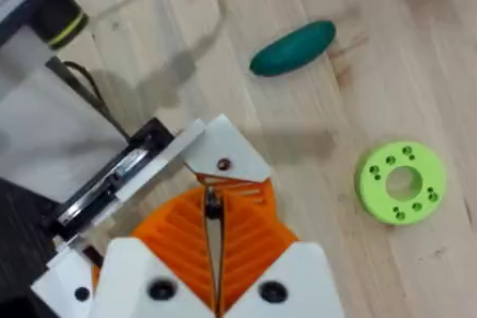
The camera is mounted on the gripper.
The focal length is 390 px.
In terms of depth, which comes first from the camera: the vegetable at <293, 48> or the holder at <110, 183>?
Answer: The holder.
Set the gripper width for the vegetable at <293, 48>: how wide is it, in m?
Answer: 0.04 m.
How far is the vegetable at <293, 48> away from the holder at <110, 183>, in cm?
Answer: 24 cm.
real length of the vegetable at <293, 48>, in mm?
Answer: 91 mm.
